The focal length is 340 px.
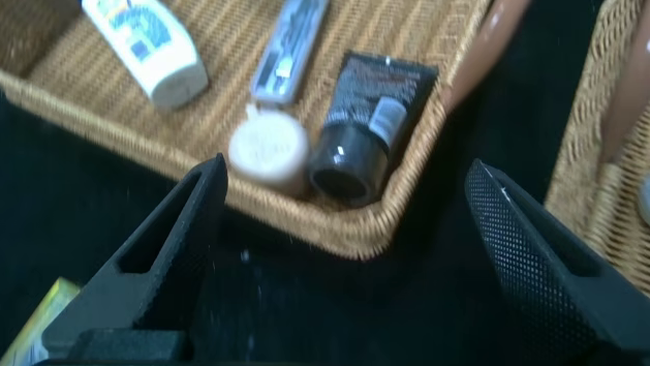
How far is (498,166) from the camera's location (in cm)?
24.2

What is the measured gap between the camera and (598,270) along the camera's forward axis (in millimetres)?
78

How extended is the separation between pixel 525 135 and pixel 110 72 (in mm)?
356

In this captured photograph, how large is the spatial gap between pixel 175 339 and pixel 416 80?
0.191 metres

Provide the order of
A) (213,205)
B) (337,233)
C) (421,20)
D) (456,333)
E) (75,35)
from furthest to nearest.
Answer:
(75,35)
(421,20)
(456,333)
(337,233)
(213,205)

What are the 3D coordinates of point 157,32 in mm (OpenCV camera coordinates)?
(-131, -118, 261)

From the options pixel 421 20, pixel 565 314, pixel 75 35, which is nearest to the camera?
pixel 565 314

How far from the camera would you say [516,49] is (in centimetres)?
27.6

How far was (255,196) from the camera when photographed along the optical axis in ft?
0.610

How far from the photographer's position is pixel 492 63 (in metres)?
0.157

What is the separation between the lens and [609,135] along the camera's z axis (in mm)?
218

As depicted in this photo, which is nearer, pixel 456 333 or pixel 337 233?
pixel 337 233

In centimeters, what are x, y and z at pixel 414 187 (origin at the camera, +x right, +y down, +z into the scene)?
(6.5, 0.3, 24.3)

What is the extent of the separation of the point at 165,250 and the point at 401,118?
157mm

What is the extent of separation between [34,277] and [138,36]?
0.199 m

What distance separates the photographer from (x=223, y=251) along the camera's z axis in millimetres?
240

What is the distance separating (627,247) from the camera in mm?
208

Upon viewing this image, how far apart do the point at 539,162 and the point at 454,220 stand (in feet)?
0.250

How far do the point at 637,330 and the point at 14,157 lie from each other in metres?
0.411

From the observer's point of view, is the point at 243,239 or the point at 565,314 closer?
the point at 565,314

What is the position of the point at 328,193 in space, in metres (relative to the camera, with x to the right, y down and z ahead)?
(0.002, 0.007, 0.219)

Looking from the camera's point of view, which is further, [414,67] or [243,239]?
[243,239]

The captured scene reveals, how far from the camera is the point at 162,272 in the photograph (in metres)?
0.079
